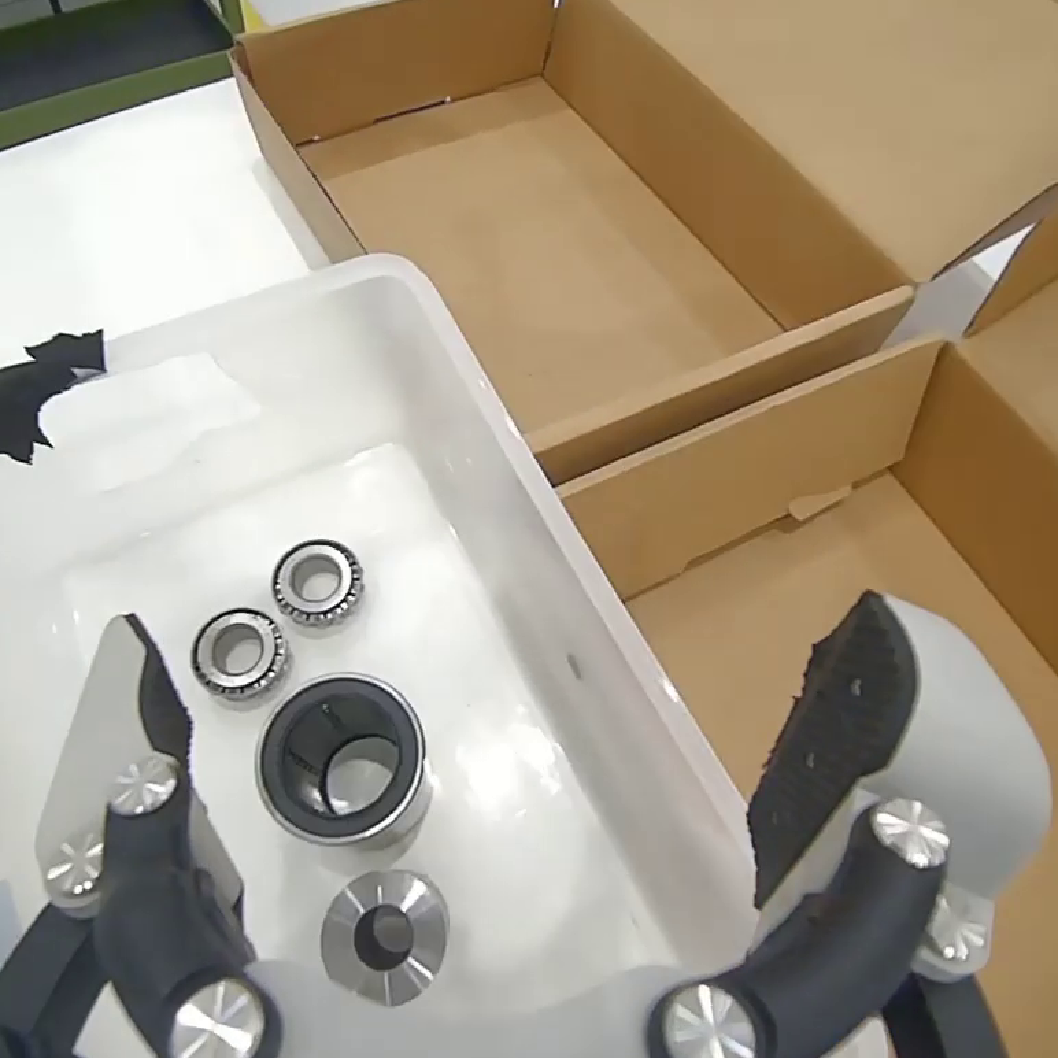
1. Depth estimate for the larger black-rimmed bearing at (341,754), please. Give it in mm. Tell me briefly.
Close to 226 millimetres.
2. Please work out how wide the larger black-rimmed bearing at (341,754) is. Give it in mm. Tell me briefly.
Roughly 50 millimetres.
